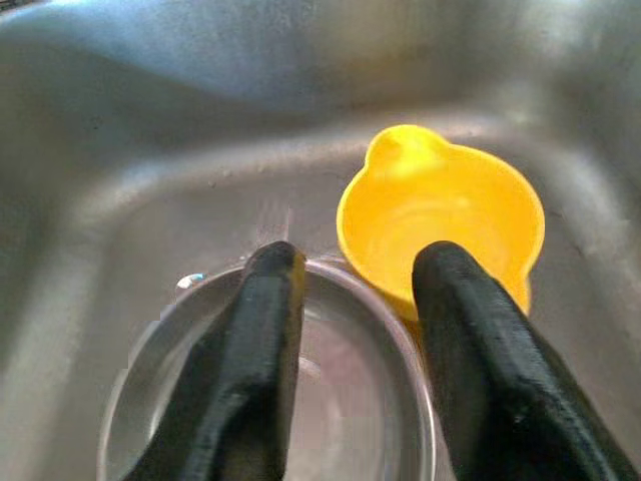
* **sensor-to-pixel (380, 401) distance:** 7.9 in
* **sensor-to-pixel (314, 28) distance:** 9.5 in
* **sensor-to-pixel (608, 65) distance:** 9.1 in
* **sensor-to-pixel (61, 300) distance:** 10.6 in
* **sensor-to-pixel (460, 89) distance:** 11.1 in
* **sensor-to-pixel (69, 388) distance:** 9.7 in
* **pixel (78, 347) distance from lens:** 10.1 in
